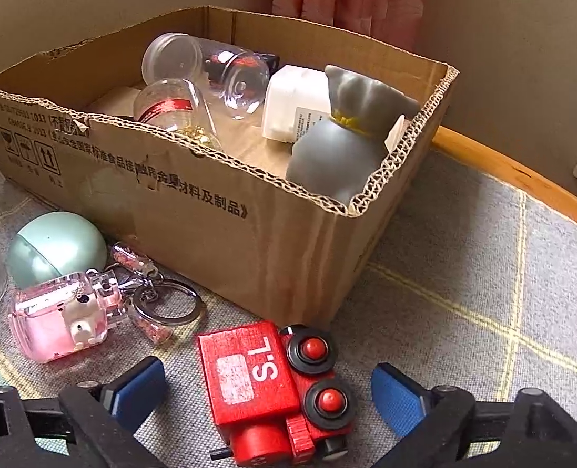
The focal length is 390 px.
Q: Can you see whether the spot at pixel (11, 354) or the spot at pixel (252, 139) is farther from the camera?
A: the spot at pixel (252, 139)
Q: Please compute the straight-line distance between the spot at pixel (142, 142) and the spot at pixel (11, 354).
A: 4.6 inches
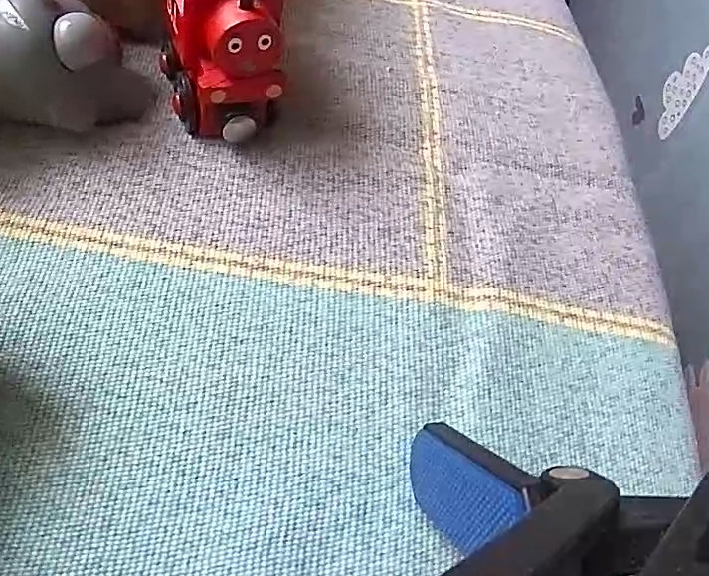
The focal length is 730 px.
Q: Can you see whether the spot at pixel (53, 567) or the spot at pixel (354, 127) is farther from the camera?
A: the spot at pixel (354, 127)
Q: Please compute the straight-line distance between the spot at pixel (413, 98) and the spot at pixel (42, 113).
A: 4.8 inches
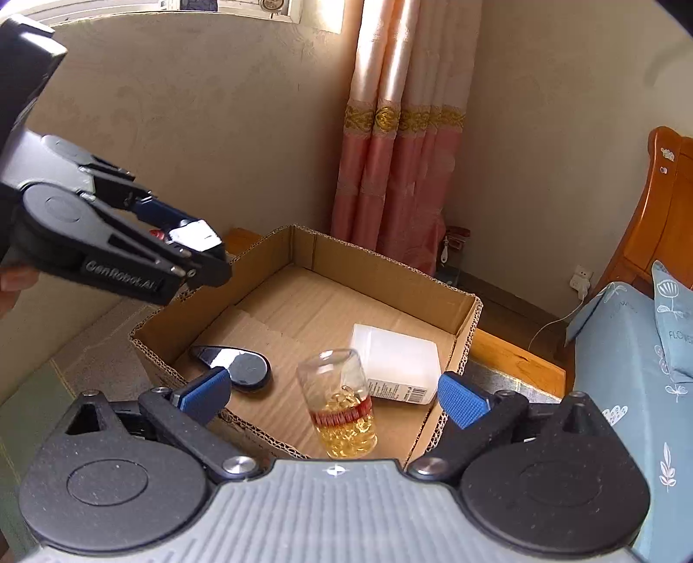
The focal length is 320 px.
Q: Can you see whether the spot at pixel (547, 223) or the spot at pixel (159, 372) is farther from the camera?
A: the spot at pixel (547, 223)
Q: Please compute the straight-line distance between the spot at pixel (539, 268) and the spot at pixel (126, 266).
A: 56.0 inches
